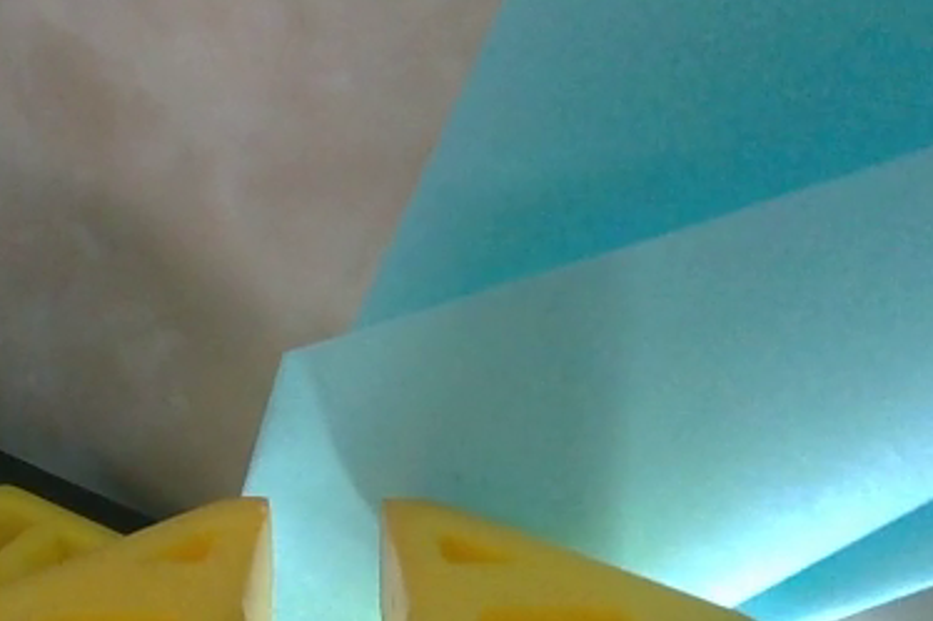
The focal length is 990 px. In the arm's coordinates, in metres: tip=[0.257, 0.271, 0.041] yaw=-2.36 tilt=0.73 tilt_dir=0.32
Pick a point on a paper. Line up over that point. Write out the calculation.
Paper: at (772, 218)
Where the gripper would land: (460, 461)
Error right in the picture ~ 0.031 m
Error up in the picture ~ 0.031 m
Picture right, in the arm's axes = (cos(yaw), sin(yaw)) = (cos(-2.36), sin(-2.36)) = (-0.710, -0.704)
Picture up, in the arm's axes = (-sin(yaw), cos(yaw)) = (0.704, -0.710)
Move = error right * picture right + error up * picture up = 0.031 * (-0.710, -0.704) + 0.031 * (0.704, -0.710) = (0.000, -0.044) m
New position = tip + move = (0.257, 0.271) + (0.000, -0.044) = (0.257, 0.227) m
Length of the move = sqrt(0.000**2 + (-0.044)**2) = 0.044 m
Lined up to begin with (within 0.02 m)? 0.044 >= 0.02, so no
